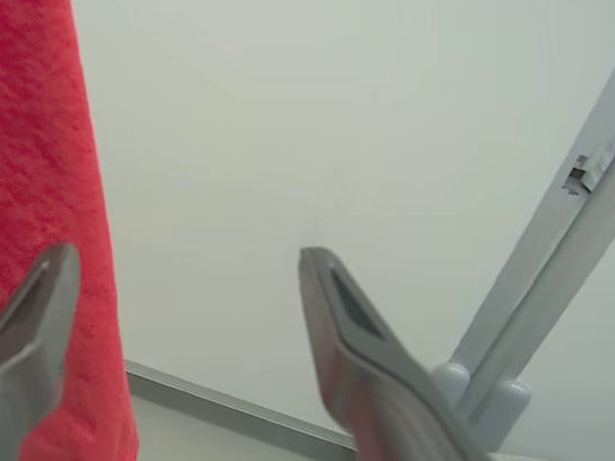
Looking at the spot at pixel x=353, y=361 and the spot at pixel x=575, y=428, what sits nearer the lens is the spot at pixel x=353, y=361.
The range from the camera to the spot at pixel x=263, y=221 is twenty-five inches.
Taking depth into account, the spot at pixel x=526, y=120 and the spot at pixel x=575, y=428 are fifteen inches apart.
The 3D distance between the spot at pixel x=263, y=221 and the spot at pixel x=100, y=93 comes to nine inches.
From the lens, the spot at pixel x=100, y=93 is about twenty-two inches away.
